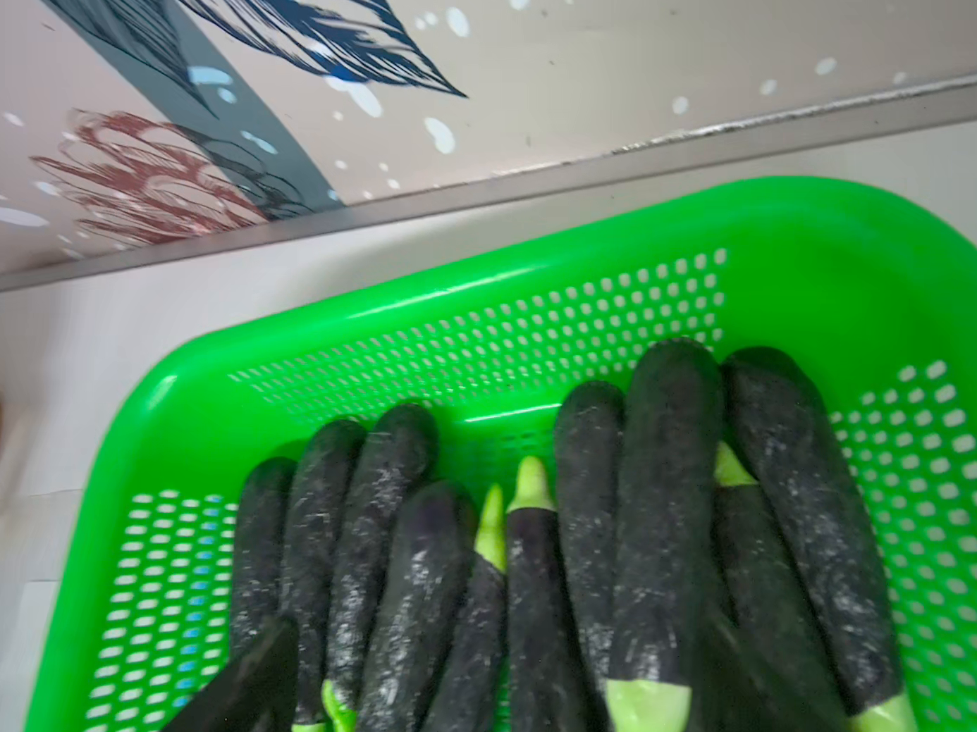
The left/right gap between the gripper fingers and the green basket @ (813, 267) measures 11.3 centimeters to the right.
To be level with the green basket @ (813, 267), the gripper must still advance 10.7 centimeters.
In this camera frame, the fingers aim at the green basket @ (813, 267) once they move up.
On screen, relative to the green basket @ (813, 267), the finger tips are lower.
